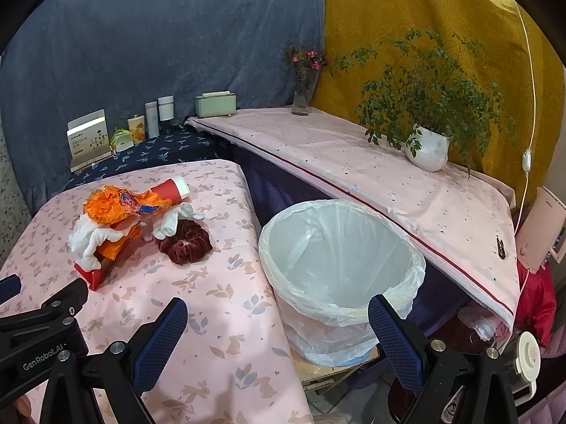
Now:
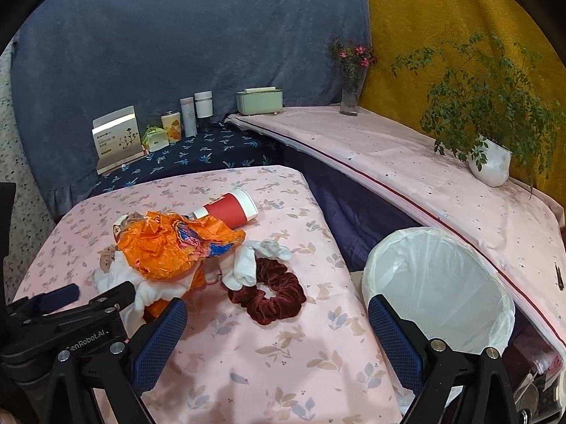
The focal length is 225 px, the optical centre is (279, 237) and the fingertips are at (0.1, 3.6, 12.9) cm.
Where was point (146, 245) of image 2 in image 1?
[101, 205]
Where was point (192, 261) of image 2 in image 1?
[127, 213]
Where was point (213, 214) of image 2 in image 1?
[154, 192]
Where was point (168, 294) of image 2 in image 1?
[111, 236]
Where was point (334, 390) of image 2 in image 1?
[224, 312]
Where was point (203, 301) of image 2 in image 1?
[141, 254]
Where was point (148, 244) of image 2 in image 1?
[102, 204]
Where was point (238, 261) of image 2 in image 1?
[165, 221]
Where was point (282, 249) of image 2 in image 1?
[196, 211]
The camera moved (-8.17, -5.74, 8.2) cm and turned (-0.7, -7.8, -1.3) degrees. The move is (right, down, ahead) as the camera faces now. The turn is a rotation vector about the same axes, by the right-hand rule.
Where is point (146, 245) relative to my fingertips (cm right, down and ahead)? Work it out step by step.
In image 1: (101, 205)
Lens distortion: too large to triangulate
Depth ≈ 17.0 cm
Right of the camera ≈ -11.5 cm
Down from the camera ≈ 0.7 cm
Offset = (right, down, depth) - fingertips = (-11.5, 0.7, 17.0) - (0.1, 3.6, 12.9) = (-11.6, -2.9, 4.1) cm
Is that point where the fingertips would close? no
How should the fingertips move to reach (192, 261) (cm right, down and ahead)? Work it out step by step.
In image 1: (127, 213)
Lens distortion: too large to triangulate
Depth ≈ 17.2 cm
Right of the camera ≈ -7.1 cm
Down from the camera ≈ 1.9 cm
Offset = (right, down, depth) - fingertips = (-7.1, 1.9, 17.2) - (0.1, 3.6, 12.9) = (-7.2, -1.7, 4.3) cm
Is that point where the fingertips would close? no
